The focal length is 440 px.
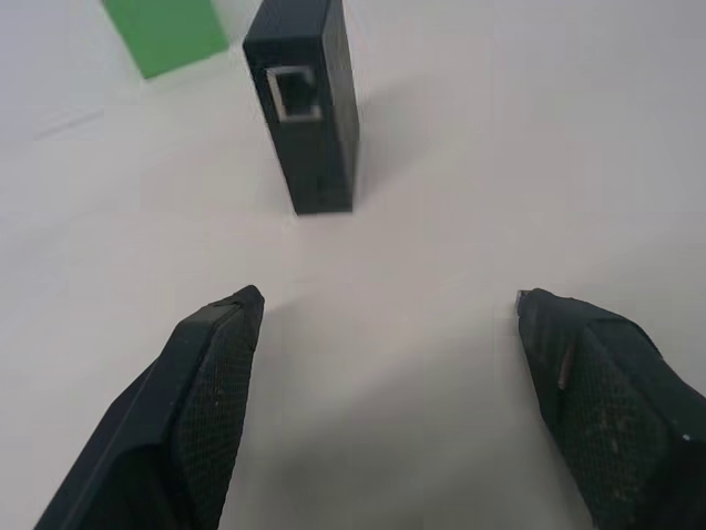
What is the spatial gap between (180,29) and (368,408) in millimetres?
215

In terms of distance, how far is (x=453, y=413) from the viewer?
0.304 feet

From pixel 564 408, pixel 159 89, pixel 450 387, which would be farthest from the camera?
pixel 159 89

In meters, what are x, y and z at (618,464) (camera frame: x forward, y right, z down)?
(0.063, 0.039, 0.029)

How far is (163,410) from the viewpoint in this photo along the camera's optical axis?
0.195 feet

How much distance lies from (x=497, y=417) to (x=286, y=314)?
0.056 meters

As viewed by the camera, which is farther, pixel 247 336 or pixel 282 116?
pixel 282 116

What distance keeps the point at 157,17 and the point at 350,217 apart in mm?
163

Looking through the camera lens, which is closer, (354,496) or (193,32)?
(354,496)

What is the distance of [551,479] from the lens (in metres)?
0.082

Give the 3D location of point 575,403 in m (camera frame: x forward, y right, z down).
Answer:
(0.073, 0.037, 0.023)

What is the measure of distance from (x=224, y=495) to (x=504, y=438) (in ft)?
0.179

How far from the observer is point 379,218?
0.434 feet

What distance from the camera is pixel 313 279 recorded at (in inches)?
4.75

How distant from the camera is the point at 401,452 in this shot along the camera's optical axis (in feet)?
0.289

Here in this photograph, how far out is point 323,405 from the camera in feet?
0.316

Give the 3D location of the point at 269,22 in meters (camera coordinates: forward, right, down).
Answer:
(0.107, -0.020, -0.059)

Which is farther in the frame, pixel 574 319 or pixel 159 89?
pixel 159 89

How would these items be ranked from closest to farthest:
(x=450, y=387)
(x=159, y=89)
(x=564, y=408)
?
1. (x=564, y=408)
2. (x=450, y=387)
3. (x=159, y=89)

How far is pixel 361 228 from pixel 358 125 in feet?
0.147

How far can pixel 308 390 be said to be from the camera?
0.325ft

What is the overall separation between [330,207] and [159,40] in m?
0.155

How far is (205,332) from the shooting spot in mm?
73
